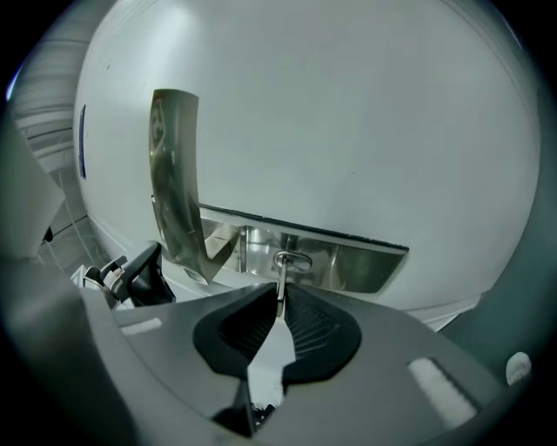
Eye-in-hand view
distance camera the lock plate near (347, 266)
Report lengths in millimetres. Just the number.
148

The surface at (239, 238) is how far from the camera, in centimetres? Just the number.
14.9

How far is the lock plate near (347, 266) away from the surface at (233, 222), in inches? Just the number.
5.8

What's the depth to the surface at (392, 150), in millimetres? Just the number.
96

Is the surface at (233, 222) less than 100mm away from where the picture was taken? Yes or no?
No.

